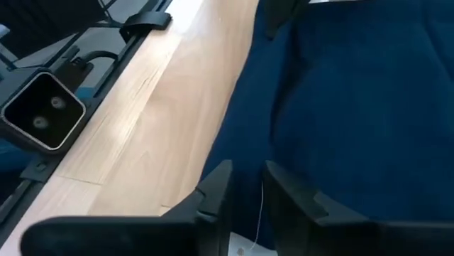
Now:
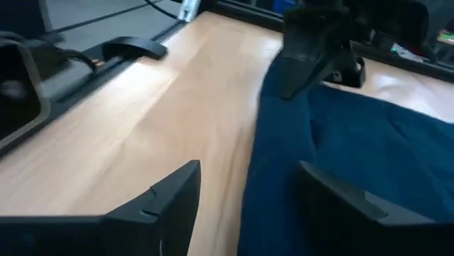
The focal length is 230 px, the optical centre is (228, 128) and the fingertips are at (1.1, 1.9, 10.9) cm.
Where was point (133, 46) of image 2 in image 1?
[141, 24]
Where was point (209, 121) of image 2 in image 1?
[205, 81]
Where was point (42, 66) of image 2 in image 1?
[73, 76]
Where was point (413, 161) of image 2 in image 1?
[431, 78]
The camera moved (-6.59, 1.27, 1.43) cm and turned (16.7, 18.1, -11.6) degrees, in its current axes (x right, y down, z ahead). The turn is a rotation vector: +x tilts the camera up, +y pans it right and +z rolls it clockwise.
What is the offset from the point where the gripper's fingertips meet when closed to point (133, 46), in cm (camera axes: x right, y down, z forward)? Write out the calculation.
Match in image 1: (141, 24)
Lens distortion: small
With the camera's turn undone = (141, 24) rotated by (-16.7, -18.1, 11.6) degrees = (78, 63)
Disparity in x = 78 - 133 = -55 px
Pixels from centre = 78 - 228 = -150 px
Depth = (focal length × move right - pixels from centre × move ahead) / disparity = (230 × (-6.59) - (-150) × 1.43) / (-55) = (-1515.7 - (-214.5)) / (-55) = -1301.2 / (-55) = 23.7 cm
Right of the camera = (x - centre x) × depth / focal length = (133 - 228) × 23.7 / 230 = -9.8 cm
Down from the camera = (y - centre y) × depth / focal length = (46 - 128) × 23.7 / 230 = -8.4 cm
From the fingertips = (right, down, depth) - fingertips = (-9.8, -8.4, 23.7) - (1.1, 1.9, 10.9) = (-10.9, -10.3, 12.8) cm
If I closed now, would that point be between the fingertips? no
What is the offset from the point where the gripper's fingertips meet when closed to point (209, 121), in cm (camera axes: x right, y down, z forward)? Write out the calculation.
Match in image 1: (205, 81)
Lens distortion: small
With the camera's turn undone = (205, 81) rotated by (-16.7, -18.1, 11.6) degrees = (132, 136)
Disparity in x = 132 - 209 = -77 px
Pixels from centre = 132 - 228 = -96 px
Depth = (focal length × move right - pixels from centre × move ahead) / disparity = (230 × (-6.59) - (-96) × 1.43) / (-77) = (-1515.7 - (-137.28)) / (-77) = -1378.42 / (-77) = 17.9 cm
Right of the camera = (x - centre x) × depth / focal length = (209 - 228) × 17.9 / 230 = -1.5 cm
Down from the camera = (y - centre y) × depth / focal length = (121 - 128) × 17.9 / 230 = -0.5 cm
From the fingertips = (right, down, depth) - fingertips = (-1.5, -0.5, 17.9) - (1.1, 1.9, 10.9) = (-2.6, -2.4, 7.0) cm
If I closed now, would that point be between the fingertips? no
